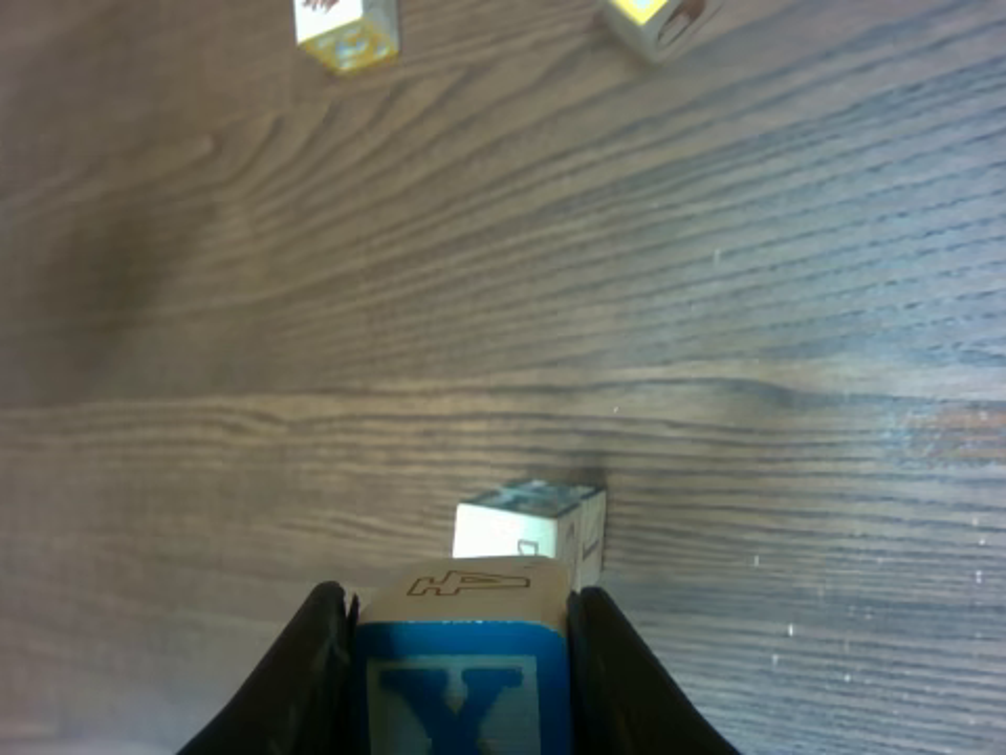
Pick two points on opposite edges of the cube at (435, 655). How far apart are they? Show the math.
Actual size ≈ 2.5 cm
Opposite edges: (353, 655), (566, 655)
Size in pixels = 566 - 353 = 213 px
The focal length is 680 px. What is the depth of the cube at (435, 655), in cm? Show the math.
Distance from the camera = focal length * actual size / size in pixels = 680 * 2.5 / 213 = 8.0 cm
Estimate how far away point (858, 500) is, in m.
0.204
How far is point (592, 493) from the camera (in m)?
0.220
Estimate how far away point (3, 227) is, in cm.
37.0
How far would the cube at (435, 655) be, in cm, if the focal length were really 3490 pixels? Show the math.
Distance from the camera = focal length * actual size / size in pixels = 3490 * 2.5 / 213 = 41.0 cm
